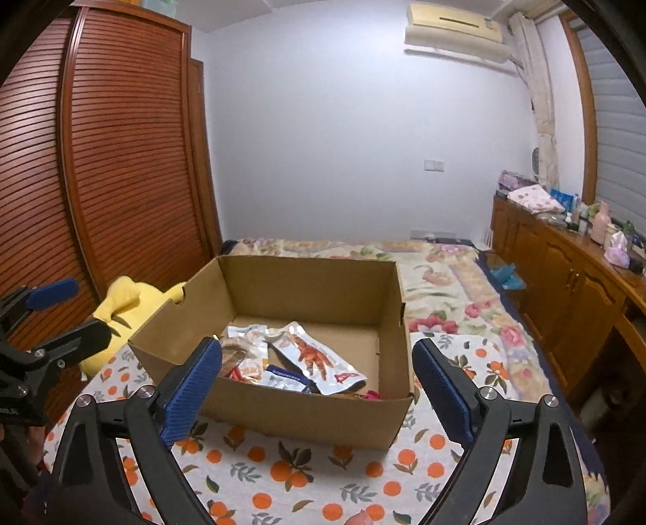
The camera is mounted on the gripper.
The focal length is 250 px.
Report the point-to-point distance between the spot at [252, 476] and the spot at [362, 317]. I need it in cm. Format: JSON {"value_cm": 30.0}
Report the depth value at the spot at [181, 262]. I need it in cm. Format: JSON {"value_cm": 109.7}
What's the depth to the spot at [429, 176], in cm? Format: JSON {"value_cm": 184.1}
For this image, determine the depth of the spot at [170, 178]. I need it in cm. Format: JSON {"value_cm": 97.6}
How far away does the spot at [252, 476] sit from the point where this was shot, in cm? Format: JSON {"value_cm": 19.1}
